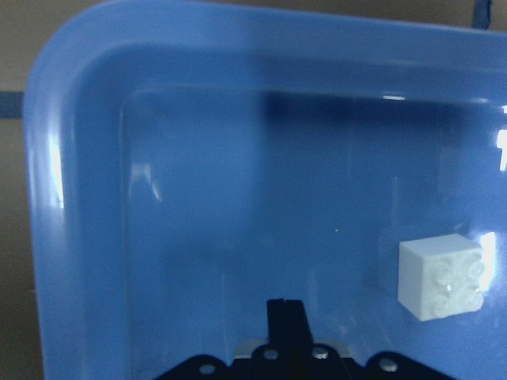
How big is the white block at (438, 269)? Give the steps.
Physical span ~ 3.6 cm
Edge pixels: (434, 237), (446, 316)
Span in pixels = sqrt((446 - 434)**2 + (316 - 237)**2) = 80 px
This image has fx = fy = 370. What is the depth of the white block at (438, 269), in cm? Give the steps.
Depth = focal length * physical span / span in pixels = 370 * 3.6 / 80 = 16.6 cm
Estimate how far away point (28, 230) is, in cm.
14.3
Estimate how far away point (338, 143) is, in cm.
16.0
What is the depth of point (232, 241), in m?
0.16
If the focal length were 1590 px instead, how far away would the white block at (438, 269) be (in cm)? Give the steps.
Depth = focal length * physical span / span in pixels = 1590 * 3.6 / 80 = 71.5 cm
